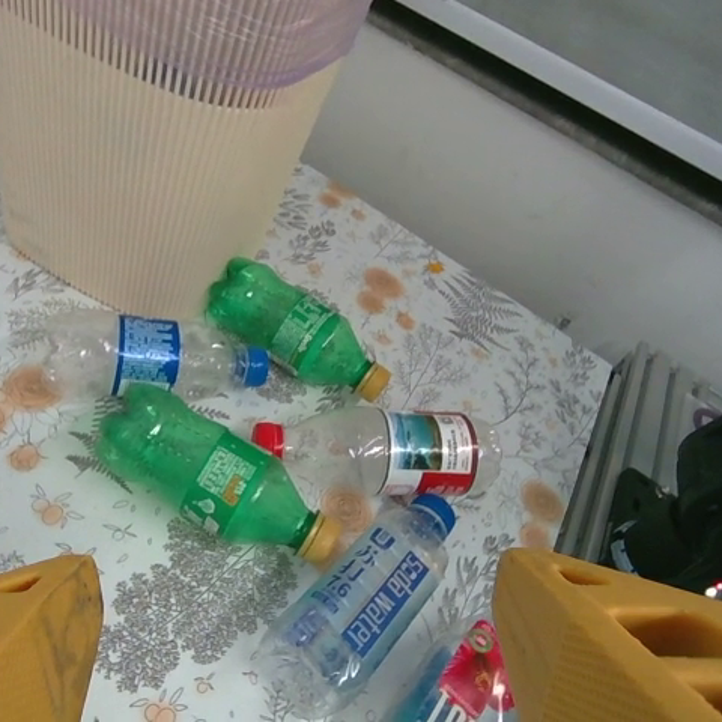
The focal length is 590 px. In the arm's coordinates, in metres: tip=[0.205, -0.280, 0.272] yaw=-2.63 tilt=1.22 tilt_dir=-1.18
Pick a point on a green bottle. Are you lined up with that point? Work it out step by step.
Green bottle: pixel (208, 465)
Going straight down, the gripper lands: below the image
Error right in the image: about 0.011 m
Error up in the image: about 0.155 m
Image right, in the arm's axes = (cos(yaw), sin(yaw)) = (cos(-2.63), sin(-2.63)) = (-0.872, -0.490)
Image up, in the arm's axes = (-sin(yaw), cos(yaw)) = (0.490, -0.872)
Move = error right * image right + error up * image up = 0.011 * (-0.872, -0.490) + 0.155 * (0.490, -0.872) = (0.066, -0.141) m
New position = tip + move = (0.205, -0.280) + (0.066, -0.141) = (0.271, -0.421) m
Distance to move = sqrt(0.066^2 + (-0.141)^2) = 0.156 m
Lined up (within 0.02 m)? 0.156 >= 0.02, so no
